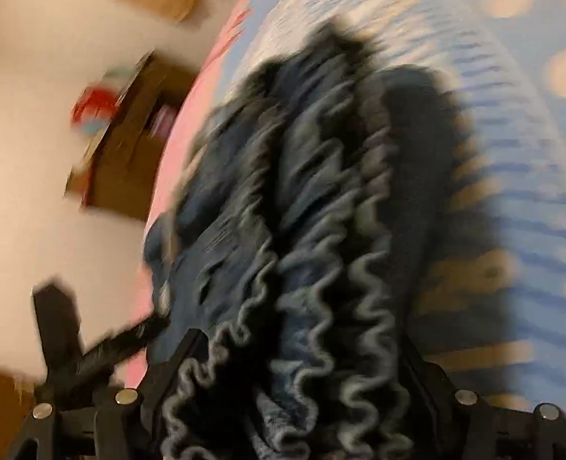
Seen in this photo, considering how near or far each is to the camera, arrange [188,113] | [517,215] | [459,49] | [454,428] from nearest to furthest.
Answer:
[454,428] < [517,215] < [459,49] < [188,113]

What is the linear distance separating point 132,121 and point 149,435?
2.075 metres

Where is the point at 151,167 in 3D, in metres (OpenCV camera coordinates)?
(-0.791, -0.387, 1.735)

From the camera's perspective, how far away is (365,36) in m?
0.179

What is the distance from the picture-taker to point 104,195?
178.1cm

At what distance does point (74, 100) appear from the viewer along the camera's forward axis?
2.071 meters

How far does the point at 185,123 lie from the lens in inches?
22.00

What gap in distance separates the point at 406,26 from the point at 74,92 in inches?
115.51

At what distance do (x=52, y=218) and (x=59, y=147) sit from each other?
59.4 cm

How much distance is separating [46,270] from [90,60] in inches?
69.09

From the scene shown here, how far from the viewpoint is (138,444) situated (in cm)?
5.9

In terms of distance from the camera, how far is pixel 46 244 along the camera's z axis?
167.4 cm

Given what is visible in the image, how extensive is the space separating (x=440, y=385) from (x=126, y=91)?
7.520ft

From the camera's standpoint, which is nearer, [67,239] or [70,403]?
[70,403]

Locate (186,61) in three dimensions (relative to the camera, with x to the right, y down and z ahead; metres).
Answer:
(-0.773, -1.357, 2.146)

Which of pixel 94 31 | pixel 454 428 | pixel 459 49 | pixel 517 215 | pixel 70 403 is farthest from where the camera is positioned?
pixel 94 31

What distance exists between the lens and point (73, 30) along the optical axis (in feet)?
5.534

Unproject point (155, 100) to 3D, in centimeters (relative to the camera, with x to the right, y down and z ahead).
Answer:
(-88.5, -91.0, 190.6)

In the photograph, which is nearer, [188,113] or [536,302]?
[536,302]

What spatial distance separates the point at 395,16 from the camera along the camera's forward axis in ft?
0.511

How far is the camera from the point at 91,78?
7.121 ft

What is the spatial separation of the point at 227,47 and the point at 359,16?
452 millimetres

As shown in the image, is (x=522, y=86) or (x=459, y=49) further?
(x=459, y=49)
